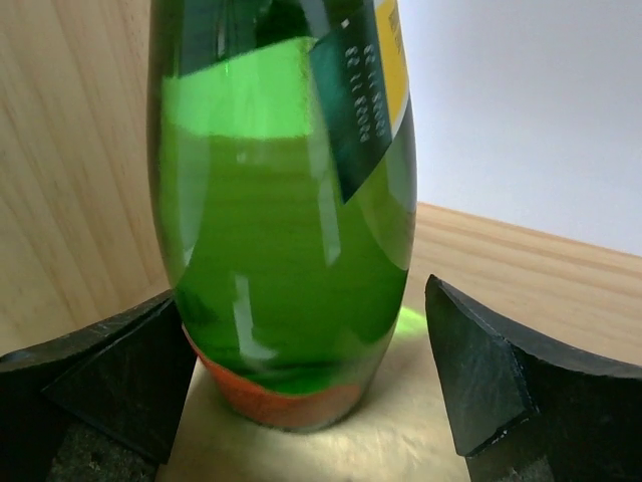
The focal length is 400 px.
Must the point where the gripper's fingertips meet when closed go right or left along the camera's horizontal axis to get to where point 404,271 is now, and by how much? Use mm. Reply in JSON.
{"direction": "right", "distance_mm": 25}

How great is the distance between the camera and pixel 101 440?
0.082 meters

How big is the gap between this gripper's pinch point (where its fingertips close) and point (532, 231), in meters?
0.134

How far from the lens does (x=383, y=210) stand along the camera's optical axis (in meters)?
0.087

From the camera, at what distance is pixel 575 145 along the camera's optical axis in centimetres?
26.9

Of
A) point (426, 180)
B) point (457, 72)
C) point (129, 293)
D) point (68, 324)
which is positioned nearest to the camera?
point (68, 324)

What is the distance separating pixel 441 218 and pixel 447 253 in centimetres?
3.2

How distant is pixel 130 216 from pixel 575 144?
0.915 ft

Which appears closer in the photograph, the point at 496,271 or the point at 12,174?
the point at 12,174

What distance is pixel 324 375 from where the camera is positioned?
104 mm

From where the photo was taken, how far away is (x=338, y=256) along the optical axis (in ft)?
0.279

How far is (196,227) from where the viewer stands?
0.271ft

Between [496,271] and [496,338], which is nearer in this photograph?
[496,338]

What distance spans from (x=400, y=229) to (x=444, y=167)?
10.02 inches

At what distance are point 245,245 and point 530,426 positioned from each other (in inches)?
2.50

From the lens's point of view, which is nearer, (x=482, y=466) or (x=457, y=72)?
(x=482, y=466)

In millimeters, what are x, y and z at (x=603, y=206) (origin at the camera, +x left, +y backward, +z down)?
(-195, -278, -23)

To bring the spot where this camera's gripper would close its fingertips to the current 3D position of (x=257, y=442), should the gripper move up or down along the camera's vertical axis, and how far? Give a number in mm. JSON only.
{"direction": "down", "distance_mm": 45}

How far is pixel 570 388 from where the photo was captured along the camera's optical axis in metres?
0.058

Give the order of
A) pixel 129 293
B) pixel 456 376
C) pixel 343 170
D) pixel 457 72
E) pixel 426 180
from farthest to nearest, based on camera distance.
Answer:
pixel 426 180, pixel 457 72, pixel 129 293, pixel 456 376, pixel 343 170

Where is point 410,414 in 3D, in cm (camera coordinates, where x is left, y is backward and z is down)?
(-2.7, -13.0, 5.8)

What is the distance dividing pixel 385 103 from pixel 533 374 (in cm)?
5.8

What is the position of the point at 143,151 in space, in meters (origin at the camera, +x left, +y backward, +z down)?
(0.073, -0.154, -0.035)

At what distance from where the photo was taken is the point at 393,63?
7.9 cm

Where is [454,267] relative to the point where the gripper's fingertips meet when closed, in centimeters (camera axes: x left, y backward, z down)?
(-6.4, -3.5, -0.5)

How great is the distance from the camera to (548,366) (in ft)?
0.222

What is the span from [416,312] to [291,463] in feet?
0.250
